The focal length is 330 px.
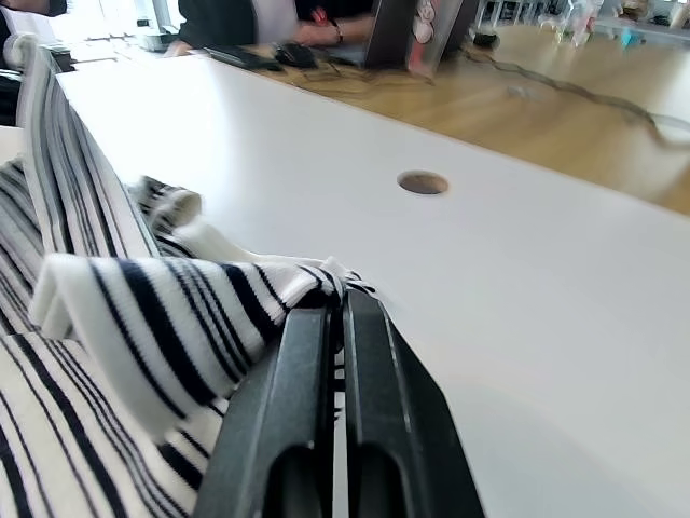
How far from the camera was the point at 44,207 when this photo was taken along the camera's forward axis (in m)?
0.155

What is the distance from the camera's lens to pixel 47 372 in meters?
0.148

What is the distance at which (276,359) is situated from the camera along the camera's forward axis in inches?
2.50

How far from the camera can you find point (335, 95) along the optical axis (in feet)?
1.696

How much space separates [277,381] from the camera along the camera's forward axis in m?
0.060

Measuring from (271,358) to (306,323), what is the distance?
1.1 centimetres

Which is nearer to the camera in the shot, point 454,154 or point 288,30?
point 454,154

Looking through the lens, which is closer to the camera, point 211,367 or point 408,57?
point 211,367

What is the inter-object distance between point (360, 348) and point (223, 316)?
0.103 feet

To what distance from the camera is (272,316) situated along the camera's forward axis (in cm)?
7.4

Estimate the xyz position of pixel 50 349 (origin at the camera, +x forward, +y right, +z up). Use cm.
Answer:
(15.7, -14.1, -3.4)

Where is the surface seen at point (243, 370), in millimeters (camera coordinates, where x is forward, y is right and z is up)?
(75, -23, -21)

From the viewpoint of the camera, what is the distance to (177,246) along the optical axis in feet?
0.547

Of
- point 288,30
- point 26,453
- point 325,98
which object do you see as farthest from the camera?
point 288,30

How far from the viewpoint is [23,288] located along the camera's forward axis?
0.579 ft

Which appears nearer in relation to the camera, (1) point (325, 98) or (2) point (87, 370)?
(2) point (87, 370)

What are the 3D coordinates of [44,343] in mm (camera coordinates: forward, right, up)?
(160, -147, -32)

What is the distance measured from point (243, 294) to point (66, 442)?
0.113 meters

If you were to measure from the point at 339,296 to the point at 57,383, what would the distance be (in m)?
0.146

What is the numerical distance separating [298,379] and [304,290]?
23 millimetres

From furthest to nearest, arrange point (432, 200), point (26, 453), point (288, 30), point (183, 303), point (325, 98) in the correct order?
point (288, 30) → point (325, 98) → point (432, 200) → point (26, 453) → point (183, 303)

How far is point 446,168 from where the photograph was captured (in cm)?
33.2

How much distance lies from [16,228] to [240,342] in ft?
0.662
